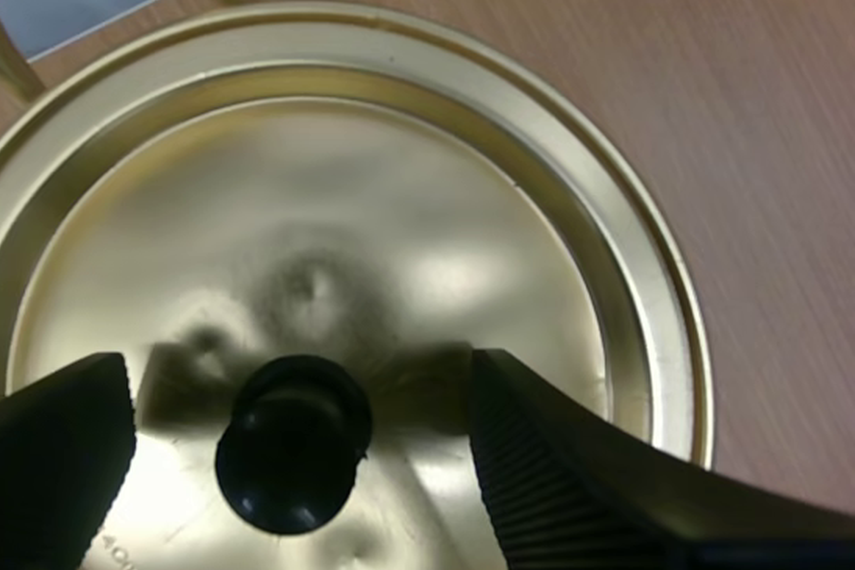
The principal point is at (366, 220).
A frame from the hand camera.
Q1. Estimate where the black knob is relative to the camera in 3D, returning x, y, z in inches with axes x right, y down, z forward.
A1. (-0.5, 1.5, 4.1)

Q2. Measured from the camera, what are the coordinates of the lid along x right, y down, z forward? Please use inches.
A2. (-0.3, -0.3, 5.3)

